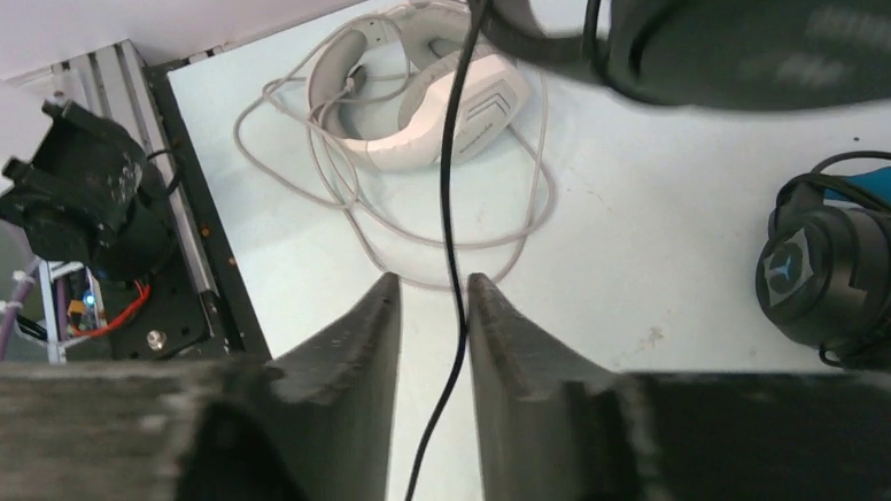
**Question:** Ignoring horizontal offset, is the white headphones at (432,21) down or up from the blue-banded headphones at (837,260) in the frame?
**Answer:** Up.

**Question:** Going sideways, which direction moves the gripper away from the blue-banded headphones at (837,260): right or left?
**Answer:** Left.

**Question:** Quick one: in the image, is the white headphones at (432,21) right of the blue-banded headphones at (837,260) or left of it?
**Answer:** Left.

